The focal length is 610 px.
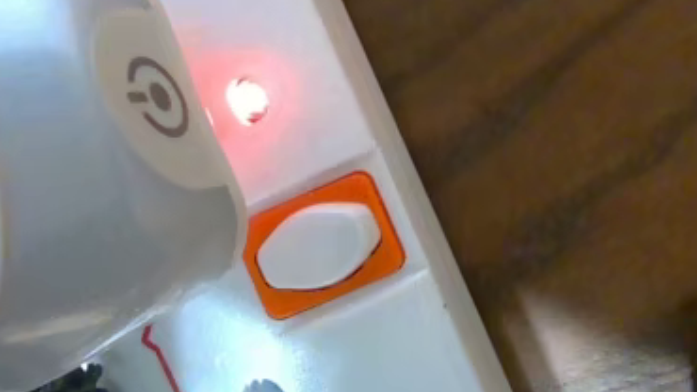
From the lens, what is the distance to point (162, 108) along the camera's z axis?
6.7 cm

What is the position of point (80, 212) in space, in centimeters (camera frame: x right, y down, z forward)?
(-2.7, 0.2, 6.3)

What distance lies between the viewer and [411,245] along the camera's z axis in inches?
3.55

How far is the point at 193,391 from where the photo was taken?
96 millimetres

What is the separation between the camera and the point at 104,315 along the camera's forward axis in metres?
0.068

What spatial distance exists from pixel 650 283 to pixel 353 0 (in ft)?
0.225

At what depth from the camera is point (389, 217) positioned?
9.0cm

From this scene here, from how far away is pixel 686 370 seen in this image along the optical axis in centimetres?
9.9

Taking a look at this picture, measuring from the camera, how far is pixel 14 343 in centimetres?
6.5

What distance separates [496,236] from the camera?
0.104m

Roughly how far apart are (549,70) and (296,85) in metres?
0.041

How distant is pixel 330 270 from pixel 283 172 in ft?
0.051

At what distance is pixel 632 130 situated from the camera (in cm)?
9.5

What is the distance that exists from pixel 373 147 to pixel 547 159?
0.031 metres

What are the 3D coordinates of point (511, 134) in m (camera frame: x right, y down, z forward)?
(0.027, -0.010, 0.100)

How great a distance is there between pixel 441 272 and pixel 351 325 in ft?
0.054

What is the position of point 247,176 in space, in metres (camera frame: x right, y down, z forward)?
(-0.014, -0.003, 0.088)

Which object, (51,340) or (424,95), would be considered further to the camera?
(424,95)

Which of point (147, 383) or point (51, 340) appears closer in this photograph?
point (51, 340)
